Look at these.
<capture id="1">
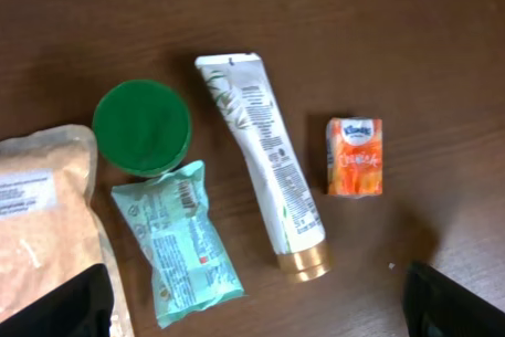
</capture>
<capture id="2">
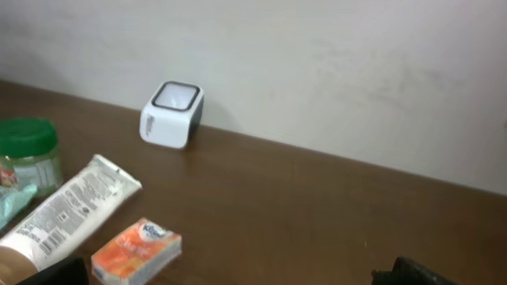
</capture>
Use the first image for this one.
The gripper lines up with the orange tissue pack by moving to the right.
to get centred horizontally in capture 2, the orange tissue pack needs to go right.
